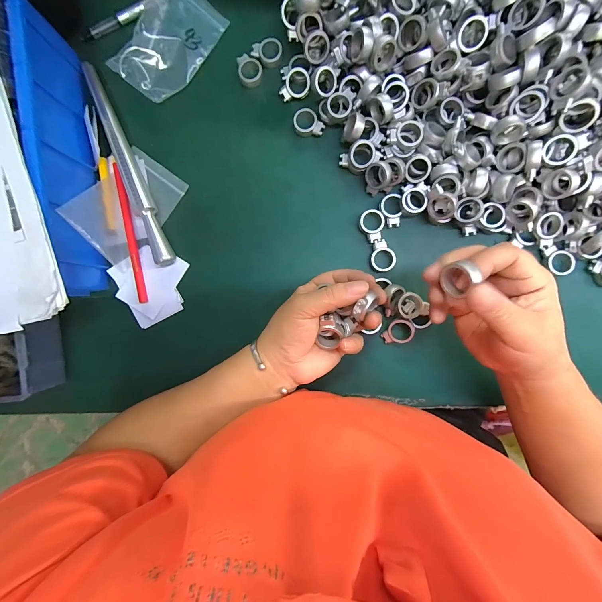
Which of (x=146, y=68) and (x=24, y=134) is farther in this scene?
(x=146, y=68)

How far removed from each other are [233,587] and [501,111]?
396 millimetres

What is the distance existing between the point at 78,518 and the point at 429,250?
34.7 centimetres

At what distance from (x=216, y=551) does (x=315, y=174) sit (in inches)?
12.46

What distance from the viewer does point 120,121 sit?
320 millimetres

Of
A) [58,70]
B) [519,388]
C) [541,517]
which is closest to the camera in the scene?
[541,517]

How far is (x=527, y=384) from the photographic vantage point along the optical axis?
22.7cm

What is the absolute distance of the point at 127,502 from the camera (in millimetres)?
166

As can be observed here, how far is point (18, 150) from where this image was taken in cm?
23.4

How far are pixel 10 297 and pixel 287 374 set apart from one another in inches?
9.57

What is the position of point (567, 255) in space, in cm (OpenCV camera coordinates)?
(27.2, -4.7, 29.2)

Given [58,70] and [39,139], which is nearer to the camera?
[39,139]

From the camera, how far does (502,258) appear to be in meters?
0.196

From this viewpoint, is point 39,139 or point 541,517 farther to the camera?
point 39,139

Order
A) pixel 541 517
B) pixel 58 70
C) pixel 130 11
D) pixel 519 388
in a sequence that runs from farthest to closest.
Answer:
1. pixel 130 11
2. pixel 58 70
3. pixel 519 388
4. pixel 541 517

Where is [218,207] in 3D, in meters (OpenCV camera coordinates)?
(-0.092, -0.105, 0.319)

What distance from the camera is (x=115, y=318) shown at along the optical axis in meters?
0.338

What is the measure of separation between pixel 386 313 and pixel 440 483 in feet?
0.526

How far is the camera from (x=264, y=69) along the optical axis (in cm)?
31.2

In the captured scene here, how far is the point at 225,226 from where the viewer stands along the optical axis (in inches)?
12.64

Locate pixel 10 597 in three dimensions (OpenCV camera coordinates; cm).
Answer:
(-11.0, 11.2, 10.8)

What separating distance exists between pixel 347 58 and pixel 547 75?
7.09 inches

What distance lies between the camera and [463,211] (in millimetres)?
294
